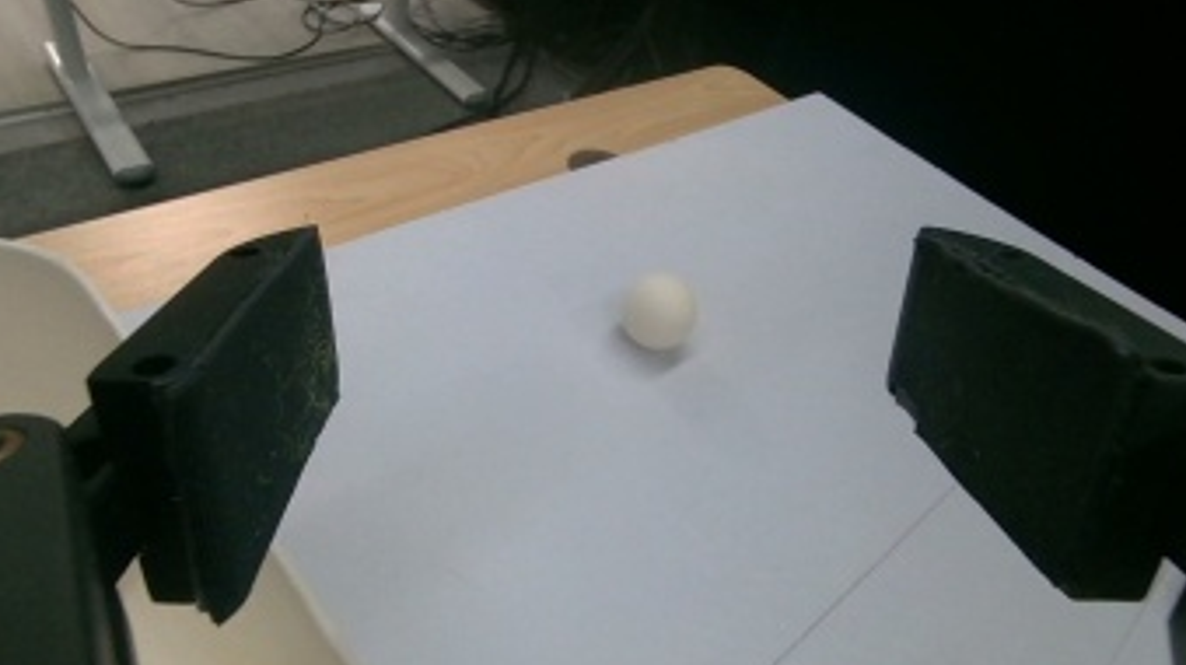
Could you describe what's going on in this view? Two dark gripper fingers reach in from either side over a wooden table covered with white sheets. A small, round white object rests on the sheets, and part of a pale, curved item shows at the left. Behind the table there are metal legs and loose cables on the floor.
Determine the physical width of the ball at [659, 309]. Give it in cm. My estimate is 3.8 centimetres.
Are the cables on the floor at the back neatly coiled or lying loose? They are lying loose in a tangle.
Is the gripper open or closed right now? Open
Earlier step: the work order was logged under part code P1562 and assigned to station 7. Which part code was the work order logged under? P1562
